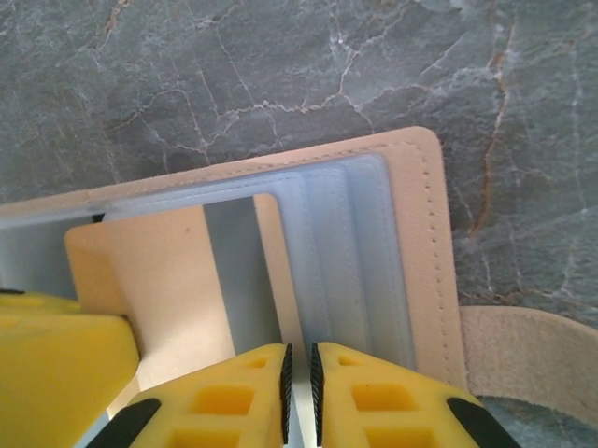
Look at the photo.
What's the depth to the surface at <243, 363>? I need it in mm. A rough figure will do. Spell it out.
seventy-six millimetres
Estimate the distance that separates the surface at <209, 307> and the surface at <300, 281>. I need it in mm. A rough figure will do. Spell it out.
twenty-six millimetres
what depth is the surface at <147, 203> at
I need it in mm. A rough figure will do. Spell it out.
ninety-eight millimetres
